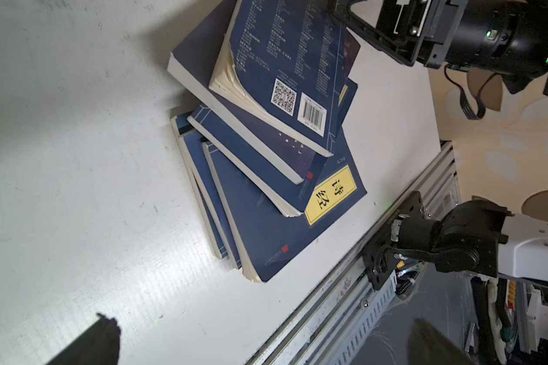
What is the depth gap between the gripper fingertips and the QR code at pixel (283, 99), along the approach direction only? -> 0.19 m
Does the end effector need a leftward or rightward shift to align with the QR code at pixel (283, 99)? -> Right
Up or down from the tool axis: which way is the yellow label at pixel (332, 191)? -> Down
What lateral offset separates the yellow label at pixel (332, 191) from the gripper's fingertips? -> Right by 0.08 m
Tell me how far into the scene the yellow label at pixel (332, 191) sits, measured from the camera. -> 0.33 m
